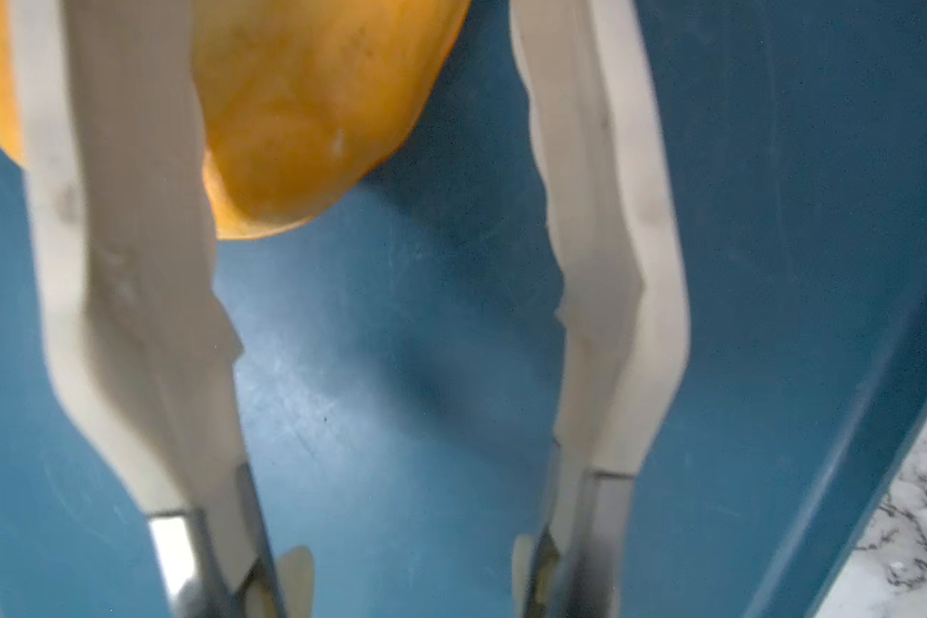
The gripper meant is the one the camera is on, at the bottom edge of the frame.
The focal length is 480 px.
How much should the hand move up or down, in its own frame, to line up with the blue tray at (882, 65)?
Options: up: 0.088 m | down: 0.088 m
up: 0.088 m
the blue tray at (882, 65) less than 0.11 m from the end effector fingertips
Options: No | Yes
No
